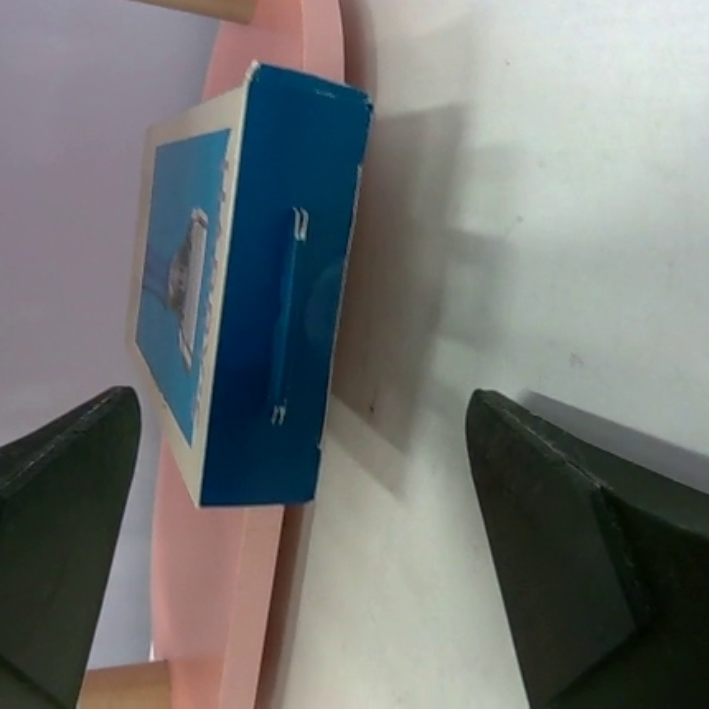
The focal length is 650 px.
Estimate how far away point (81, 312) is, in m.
0.498
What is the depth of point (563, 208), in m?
0.141
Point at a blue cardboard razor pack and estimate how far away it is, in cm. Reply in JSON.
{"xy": [249, 180], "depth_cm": 16.4}
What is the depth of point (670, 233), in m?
0.115
